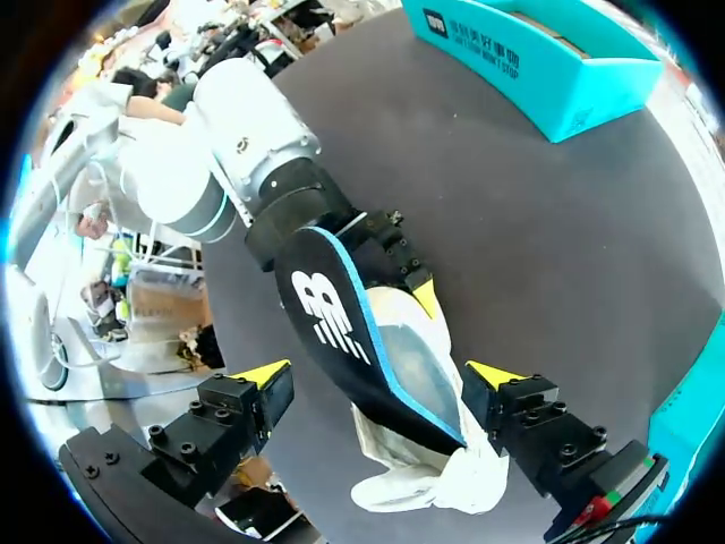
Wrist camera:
### Who is nearer to the camera, the spot at pixel (x=451, y=224) or the spot at pixel (x=433, y=298)?
[1] the spot at pixel (x=433, y=298) [2] the spot at pixel (x=451, y=224)
1

### What's the distance from my viewpoint to the spot at pixel (x=565, y=209)?
[1] 0.117 m [2] 0.199 m [3] 0.340 m [4] 0.578 m
2

### quick q: the spot at pixel (x=415, y=221) under 0.13 m from the cam?
[1] Yes [2] No
2

### Please verify whether the lens is less than 0.17 m from the spot at pixel (x=387, y=129).
[1] Yes [2] No
2

### the camera and the spot at pixel (x=212, y=353) less than 3 m apart?
[1] No [2] Yes
2

### From the camera, how far is the spot at pixel (x=364, y=217)?
[1] 0.107 m [2] 0.192 m
2

### From the spot at pixel (x=451, y=224), how far is the spot at pixel (x=565, y=209)?
[1] 0.071 m [2] 0.142 m [3] 0.100 m [4] 0.050 m
2

